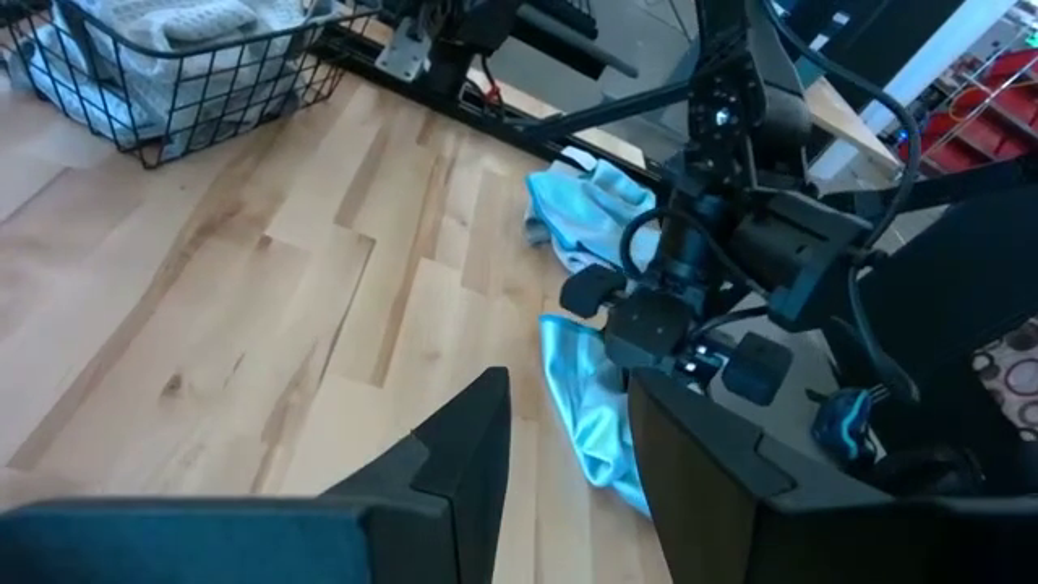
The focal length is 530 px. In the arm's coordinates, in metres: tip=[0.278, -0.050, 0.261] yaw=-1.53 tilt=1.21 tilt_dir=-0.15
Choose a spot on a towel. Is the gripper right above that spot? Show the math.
Towel: pixel (584, 407)
Going straight down, the gripper lands: below the image
Gap right in the image ≈ 0.155 m
Gap up in the image ≈ 0.185 m
Image right, in the arm's axes = (cos(yaw), sin(yaw)) = (cos(-1.53), sin(-1.53)) = (0.041, -0.999)
Image up, in the arm's axes = (-sin(yaw), cos(yaw)) = (0.999, 0.041)
Move = gap right × image right + gap up × image up = 0.155 × (0.041, -0.999) + 0.185 × (0.999, 0.041) = (0.191, -0.147) m
New position = tip + move = (0.278, -0.050) + (0.191, -0.147) = (0.469, -0.197) m
Length of the move = √(0.191² + (-0.147)²) = 0.241 m
Lined up (within 0.02 m)? 0.241 ≥ 0.02, so no
